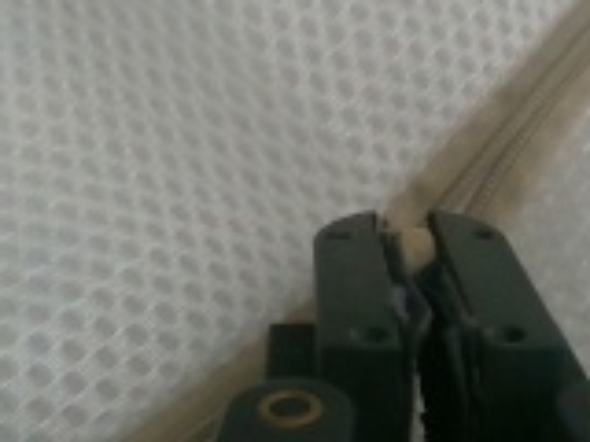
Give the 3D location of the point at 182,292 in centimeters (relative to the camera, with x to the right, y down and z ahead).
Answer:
(-1.3, 0.8, 9.5)

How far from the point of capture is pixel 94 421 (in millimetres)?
87

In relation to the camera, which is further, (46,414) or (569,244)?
(569,244)

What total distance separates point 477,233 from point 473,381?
0.076 feet

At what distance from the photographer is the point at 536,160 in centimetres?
11.6

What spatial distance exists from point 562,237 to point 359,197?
29 mm

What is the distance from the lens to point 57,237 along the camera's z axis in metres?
0.09

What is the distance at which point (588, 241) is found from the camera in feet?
0.36

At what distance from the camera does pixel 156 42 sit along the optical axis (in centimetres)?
10.7

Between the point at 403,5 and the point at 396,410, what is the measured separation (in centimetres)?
7.2

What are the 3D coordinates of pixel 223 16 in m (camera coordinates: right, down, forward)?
(-0.010, -0.028, 0.112)

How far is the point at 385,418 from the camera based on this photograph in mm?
73

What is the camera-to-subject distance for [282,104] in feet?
0.36

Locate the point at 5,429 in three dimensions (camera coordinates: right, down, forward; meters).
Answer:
(-0.030, 0.022, 0.085)

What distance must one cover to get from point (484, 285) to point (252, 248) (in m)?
0.03

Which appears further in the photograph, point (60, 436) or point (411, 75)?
point (411, 75)

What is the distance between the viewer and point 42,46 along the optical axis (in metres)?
0.10

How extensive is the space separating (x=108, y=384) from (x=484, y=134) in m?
0.06

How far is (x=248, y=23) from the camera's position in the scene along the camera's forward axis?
11.3 centimetres

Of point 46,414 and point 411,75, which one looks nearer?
point 46,414
